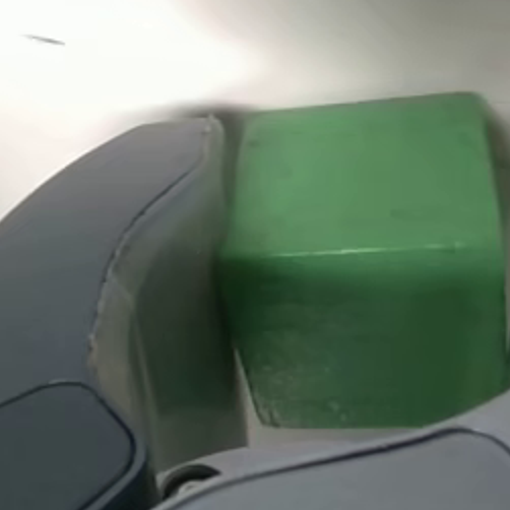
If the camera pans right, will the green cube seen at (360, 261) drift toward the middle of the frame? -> Yes.
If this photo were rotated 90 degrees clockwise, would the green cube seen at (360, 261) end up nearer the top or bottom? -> Bottom.
